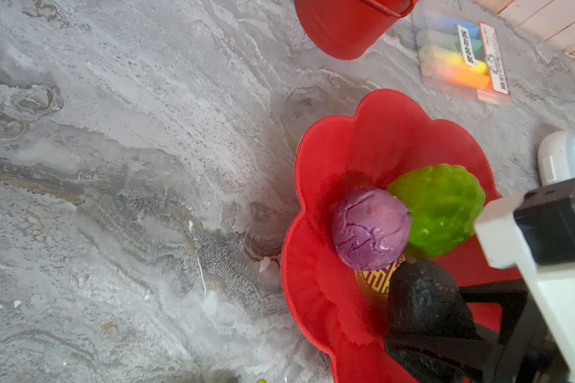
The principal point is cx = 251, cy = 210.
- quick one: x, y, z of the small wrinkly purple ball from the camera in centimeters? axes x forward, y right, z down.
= 25.0, 9.0, 0.0
